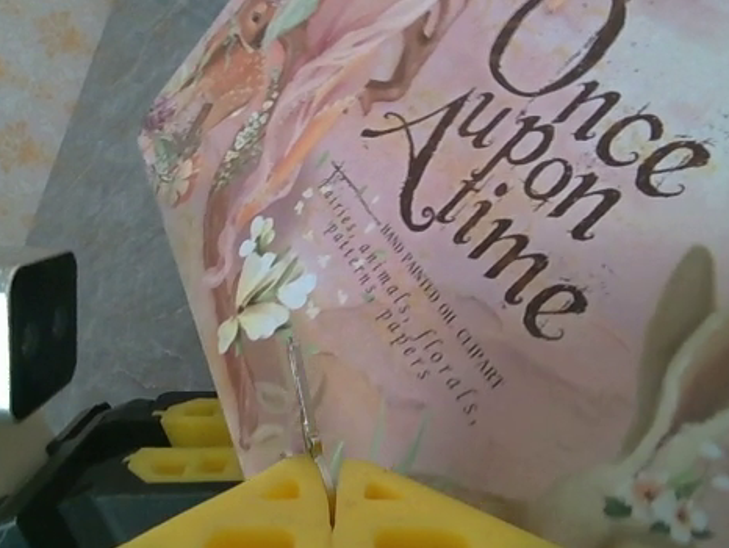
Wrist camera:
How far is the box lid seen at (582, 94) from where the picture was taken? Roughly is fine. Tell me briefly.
Close to 119 millimeters.
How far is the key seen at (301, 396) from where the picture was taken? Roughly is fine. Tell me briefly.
Close to 141 millimeters.
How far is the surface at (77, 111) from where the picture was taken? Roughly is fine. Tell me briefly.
Close to 636 millimeters.
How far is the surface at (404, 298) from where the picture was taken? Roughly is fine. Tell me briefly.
Close to 130 millimeters.
